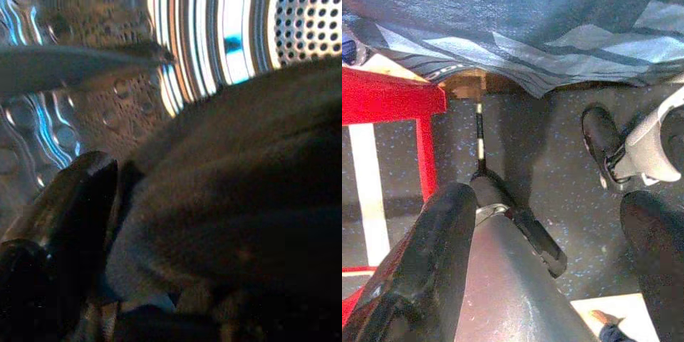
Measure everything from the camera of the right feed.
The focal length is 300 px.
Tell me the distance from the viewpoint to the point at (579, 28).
Close to 26.7 centimetres.

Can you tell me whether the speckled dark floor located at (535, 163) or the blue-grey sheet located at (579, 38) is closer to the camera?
The closer one is the blue-grey sheet.

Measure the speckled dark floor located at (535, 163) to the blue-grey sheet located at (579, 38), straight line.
Close to 38.4 centimetres.

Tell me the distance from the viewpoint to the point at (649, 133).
Estimated at 36.7 centimetres.

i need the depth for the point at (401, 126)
About 60.8 centimetres from the camera.

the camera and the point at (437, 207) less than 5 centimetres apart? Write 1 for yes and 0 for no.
0

